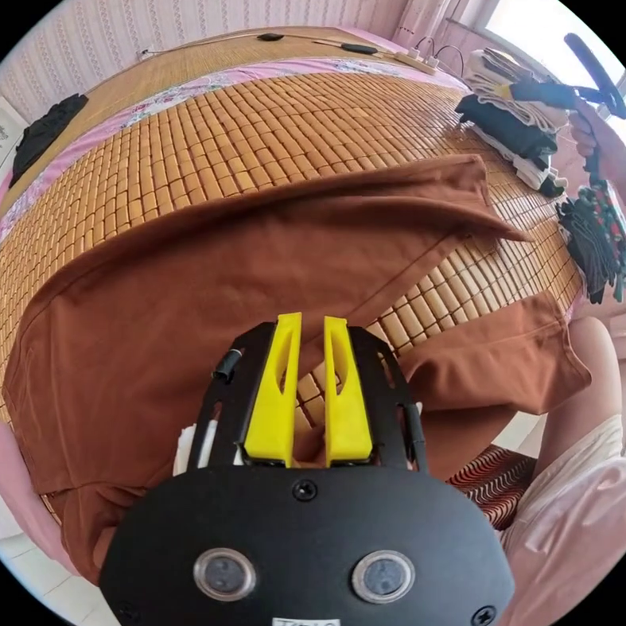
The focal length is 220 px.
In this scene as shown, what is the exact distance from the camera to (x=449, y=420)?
0.223 meters

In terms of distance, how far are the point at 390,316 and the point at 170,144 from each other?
0.515 metres

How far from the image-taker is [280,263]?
268 millimetres

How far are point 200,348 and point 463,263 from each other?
389 millimetres

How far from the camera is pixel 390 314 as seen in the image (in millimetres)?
272

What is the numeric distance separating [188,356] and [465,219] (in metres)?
0.457

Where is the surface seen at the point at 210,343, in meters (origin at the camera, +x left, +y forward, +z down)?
(0.115, 0.233, 0.034)

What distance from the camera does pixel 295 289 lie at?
26.2cm

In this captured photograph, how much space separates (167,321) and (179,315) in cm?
1.7

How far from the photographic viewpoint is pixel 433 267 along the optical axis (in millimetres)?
293

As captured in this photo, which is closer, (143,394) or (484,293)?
(143,394)

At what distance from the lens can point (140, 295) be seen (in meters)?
0.234

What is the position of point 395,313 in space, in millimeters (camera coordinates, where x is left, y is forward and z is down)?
(-105, 273, 1)

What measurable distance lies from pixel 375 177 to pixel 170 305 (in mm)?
340

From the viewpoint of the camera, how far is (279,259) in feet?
0.883

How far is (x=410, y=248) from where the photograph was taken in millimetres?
296

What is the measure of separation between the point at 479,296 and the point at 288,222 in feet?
1.003

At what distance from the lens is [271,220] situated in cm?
27.6

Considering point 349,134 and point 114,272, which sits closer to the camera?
point 114,272

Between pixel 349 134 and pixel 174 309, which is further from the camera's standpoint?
pixel 349 134

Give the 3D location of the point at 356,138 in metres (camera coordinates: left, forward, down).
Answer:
(-0.086, 0.354, -0.343)
